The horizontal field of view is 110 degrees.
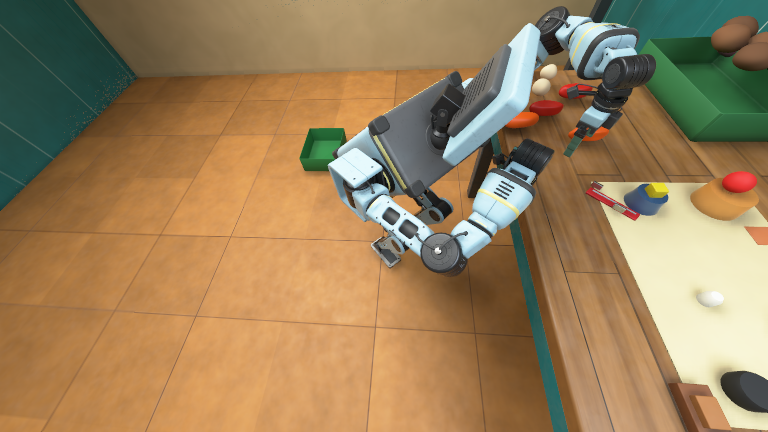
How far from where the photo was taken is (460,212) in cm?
177.1

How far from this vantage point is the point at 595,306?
0.646 m

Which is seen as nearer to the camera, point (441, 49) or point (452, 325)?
point (452, 325)

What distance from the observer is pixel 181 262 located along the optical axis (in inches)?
67.03

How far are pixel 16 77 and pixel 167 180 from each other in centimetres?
142.3

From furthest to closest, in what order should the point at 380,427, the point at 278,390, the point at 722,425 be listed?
the point at 278,390
the point at 380,427
the point at 722,425

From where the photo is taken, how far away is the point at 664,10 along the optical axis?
5.605 feet

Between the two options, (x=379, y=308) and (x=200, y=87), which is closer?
(x=379, y=308)

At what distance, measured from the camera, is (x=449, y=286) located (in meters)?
1.506

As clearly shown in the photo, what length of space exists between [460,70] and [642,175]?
2270mm

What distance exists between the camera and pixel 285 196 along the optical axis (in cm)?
194.5

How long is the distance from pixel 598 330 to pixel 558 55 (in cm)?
286.6

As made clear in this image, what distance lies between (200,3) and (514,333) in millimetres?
3514

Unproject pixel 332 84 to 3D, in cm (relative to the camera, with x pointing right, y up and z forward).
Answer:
(-51.2, 130.7, 271.4)

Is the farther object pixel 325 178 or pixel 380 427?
pixel 325 178

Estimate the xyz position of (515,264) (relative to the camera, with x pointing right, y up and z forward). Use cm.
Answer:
(74.6, -27.5, 155.1)

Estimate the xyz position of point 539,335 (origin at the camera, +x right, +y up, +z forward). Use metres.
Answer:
(0.402, -0.309, 0.706)

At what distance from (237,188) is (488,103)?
195.1 centimetres

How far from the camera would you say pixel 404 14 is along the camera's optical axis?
2376 millimetres

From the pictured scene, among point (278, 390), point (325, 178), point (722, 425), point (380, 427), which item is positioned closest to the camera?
point (722, 425)

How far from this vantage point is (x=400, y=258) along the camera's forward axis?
1.592 metres

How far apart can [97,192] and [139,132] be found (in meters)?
0.700

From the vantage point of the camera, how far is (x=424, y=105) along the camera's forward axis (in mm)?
785
